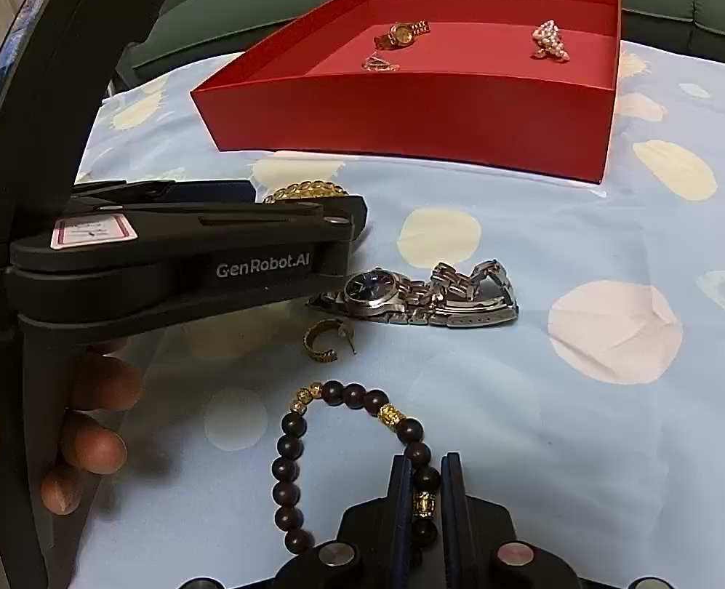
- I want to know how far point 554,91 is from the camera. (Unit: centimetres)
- 15.8 cm
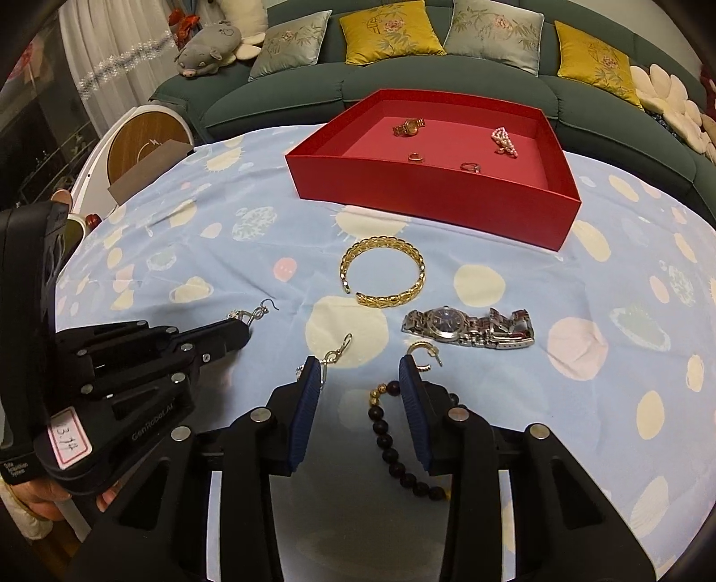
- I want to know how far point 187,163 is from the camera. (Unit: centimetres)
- 41.0 cm
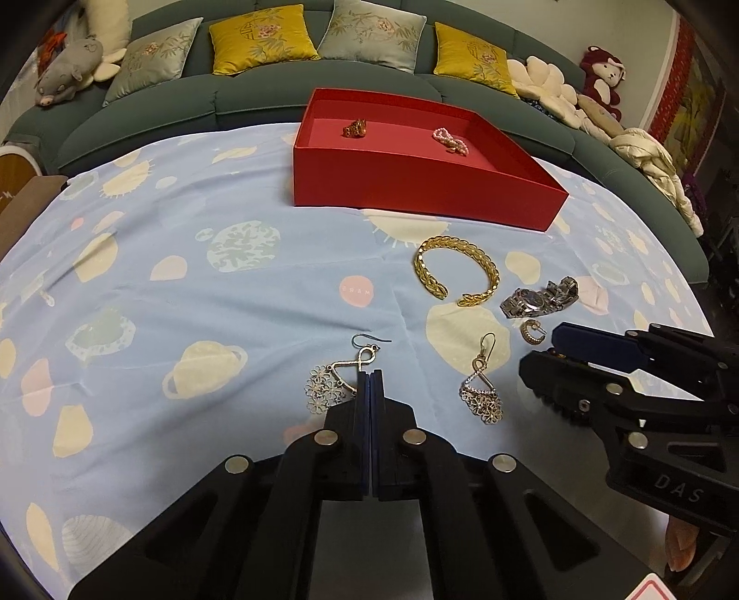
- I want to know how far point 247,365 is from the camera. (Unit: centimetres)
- 12.6 cm
